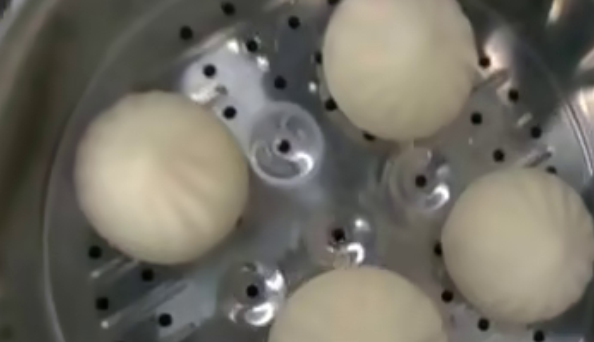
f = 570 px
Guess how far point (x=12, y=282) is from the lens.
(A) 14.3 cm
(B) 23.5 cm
B
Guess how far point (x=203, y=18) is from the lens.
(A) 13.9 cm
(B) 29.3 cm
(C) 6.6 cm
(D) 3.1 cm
B
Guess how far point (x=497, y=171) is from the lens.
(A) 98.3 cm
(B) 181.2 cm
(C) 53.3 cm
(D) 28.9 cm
D
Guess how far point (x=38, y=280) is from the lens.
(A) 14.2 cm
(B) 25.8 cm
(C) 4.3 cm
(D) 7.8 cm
B
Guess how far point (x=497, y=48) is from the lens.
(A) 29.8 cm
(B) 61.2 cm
A
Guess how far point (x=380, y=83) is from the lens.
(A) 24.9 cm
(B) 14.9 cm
A
